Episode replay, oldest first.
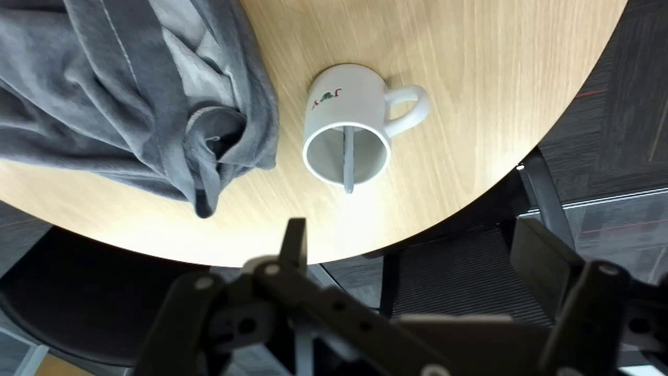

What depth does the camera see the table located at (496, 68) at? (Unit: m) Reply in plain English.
The camera is separated from the table located at (496, 68) by 0.423 meters.

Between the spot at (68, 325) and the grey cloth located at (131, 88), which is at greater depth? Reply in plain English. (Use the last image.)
Comparing the spot at (68, 325) with the grey cloth located at (131, 88), the object at greater depth is the spot at (68, 325).

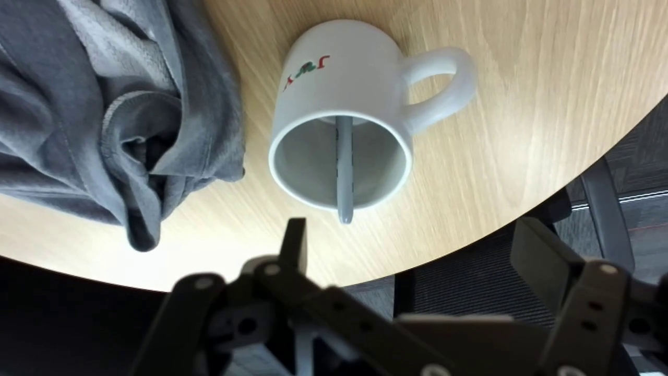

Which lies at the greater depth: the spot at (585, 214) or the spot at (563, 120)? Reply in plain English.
Comparing how far the spot at (585, 214) and the spot at (563, 120) are from the camera, the farther is the spot at (585, 214).

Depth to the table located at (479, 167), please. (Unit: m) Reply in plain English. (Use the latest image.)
The table located at (479, 167) sits 0.373 meters from the camera.

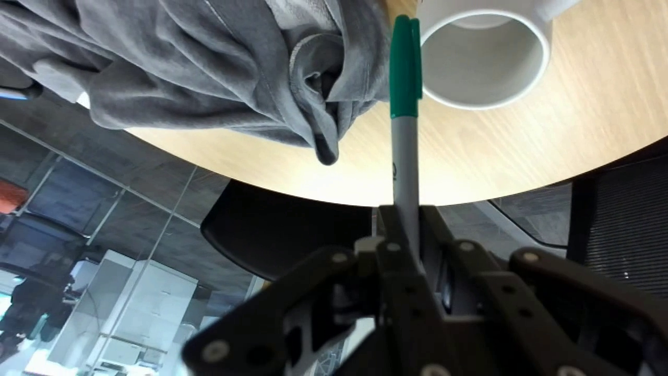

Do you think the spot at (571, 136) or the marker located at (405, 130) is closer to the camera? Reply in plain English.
Looking at the spot at (571, 136) and the marker located at (405, 130), the camera sits closer to the marker located at (405, 130).

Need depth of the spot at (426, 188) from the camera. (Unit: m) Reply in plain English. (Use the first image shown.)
The camera depth at the spot at (426, 188) is 0.561 meters.

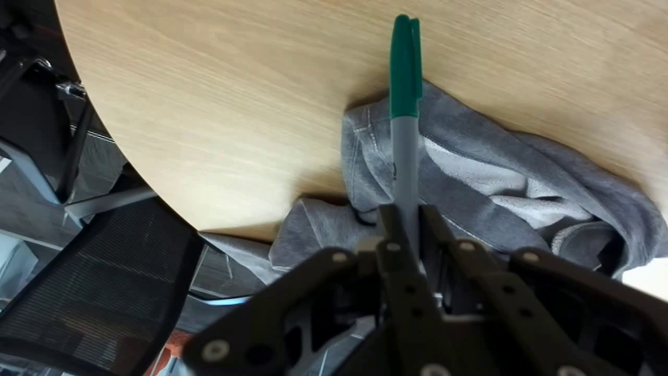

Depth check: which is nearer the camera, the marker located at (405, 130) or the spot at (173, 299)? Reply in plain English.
From the camera's viewpoint, the closer of the marker located at (405, 130) and the spot at (173, 299) is the marker located at (405, 130).

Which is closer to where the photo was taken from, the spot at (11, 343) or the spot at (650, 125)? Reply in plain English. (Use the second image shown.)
Of the spot at (11, 343) and the spot at (650, 125), the one in front from the camera's view is the spot at (11, 343).

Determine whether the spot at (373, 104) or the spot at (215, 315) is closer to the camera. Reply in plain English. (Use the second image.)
Of the spot at (373, 104) and the spot at (215, 315), the one in front from the camera's view is the spot at (215, 315).

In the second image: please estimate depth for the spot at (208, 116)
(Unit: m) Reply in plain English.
Seen from the camera, the spot at (208, 116) lies at a depth of 0.291 meters.

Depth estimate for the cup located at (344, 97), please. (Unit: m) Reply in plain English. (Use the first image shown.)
Along the camera's viewing axis, the cup located at (344, 97) is 0.383 meters out.

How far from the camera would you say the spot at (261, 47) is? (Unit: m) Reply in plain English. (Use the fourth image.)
The spot at (261, 47) is at a depth of 0.338 meters.

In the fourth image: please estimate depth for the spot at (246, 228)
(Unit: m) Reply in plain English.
Looking through the camera, the spot at (246, 228) is about 0.599 meters away.

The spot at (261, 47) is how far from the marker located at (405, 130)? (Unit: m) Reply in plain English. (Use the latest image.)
The spot at (261, 47) lies at a distance from the marker located at (405, 130) of about 0.221 meters.

